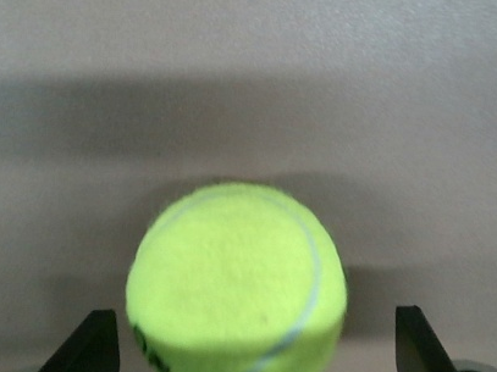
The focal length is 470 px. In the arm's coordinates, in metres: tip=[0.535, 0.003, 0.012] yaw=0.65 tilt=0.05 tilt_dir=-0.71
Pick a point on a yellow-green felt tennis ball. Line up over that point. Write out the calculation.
Yellow-green felt tennis ball: pixel (235, 287)
Going straight down, the gripper lands at: (257, 320)
Gap right in the image ≈ -0.004 m
Gap up in the image ≈ 0.032 m
Image right, in the arm's axes = (cos(yaw), sin(yaw)) = (cos(0.65), sin(0.65)) = (0.796, 0.605)
Image up, in the arm's axes = (-sin(yaw), cos(yaw)) = (-0.605, 0.796)
Move = gap right · image right + gap up · image up = -0.004 · (0.796, 0.605) + 0.032 · (-0.605, 0.796) = (-0.023, 0.023) m
Target = tip + move = (0.535, 0.003) + (-0.023, 0.023) = (0.512, 0.026) m
Distance to move = √((-0.023)² + 0.023²) = 0.033 m
Already lined up (within 0.02 m)? 0.033 ≥ 0.02, so no
